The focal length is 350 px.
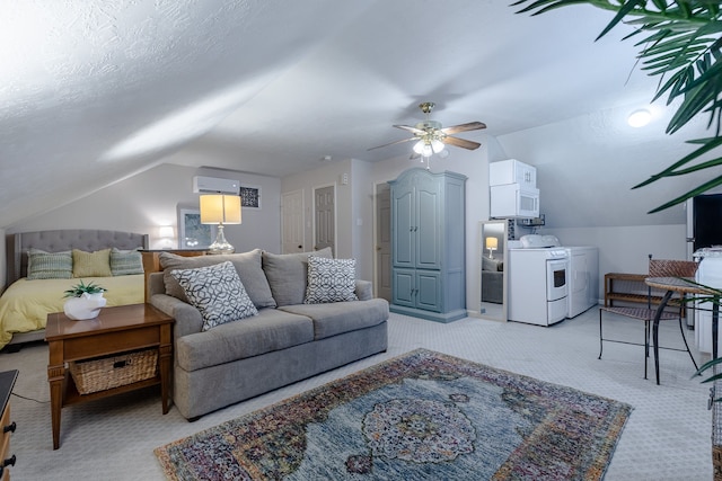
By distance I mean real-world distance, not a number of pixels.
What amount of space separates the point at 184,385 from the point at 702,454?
2.71 metres

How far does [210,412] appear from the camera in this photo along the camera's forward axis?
6.97 feet

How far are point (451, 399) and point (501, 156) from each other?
3.46 meters

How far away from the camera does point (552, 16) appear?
2.05 meters

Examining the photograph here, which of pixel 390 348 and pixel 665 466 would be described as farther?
pixel 390 348

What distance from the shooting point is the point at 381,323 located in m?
3.13

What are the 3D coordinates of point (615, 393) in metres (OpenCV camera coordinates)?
(1.69, 1.02, 2.34)

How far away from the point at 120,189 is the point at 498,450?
18.8 feet

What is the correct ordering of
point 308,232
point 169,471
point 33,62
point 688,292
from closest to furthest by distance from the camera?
point 33,62
point 169,471
point 688,292
point 308,232

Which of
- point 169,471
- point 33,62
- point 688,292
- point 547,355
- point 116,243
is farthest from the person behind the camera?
point 116,243

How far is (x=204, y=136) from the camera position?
4.24m

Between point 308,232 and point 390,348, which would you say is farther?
point 308,232

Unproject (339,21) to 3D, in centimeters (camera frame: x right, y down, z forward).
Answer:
(-12, -123, 198)

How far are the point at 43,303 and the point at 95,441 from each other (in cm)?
211

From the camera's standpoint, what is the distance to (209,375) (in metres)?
2.09

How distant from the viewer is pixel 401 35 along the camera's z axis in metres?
2.26

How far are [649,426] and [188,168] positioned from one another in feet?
20.9

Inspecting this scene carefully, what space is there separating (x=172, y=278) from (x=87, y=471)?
120cm

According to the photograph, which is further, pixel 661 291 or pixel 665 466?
pixel 661 291

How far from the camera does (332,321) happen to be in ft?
8.85

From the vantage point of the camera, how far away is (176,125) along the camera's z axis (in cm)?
266

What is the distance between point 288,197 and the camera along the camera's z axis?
684cm

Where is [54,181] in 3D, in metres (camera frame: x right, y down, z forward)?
(-2.11, -0.40, 2.43)
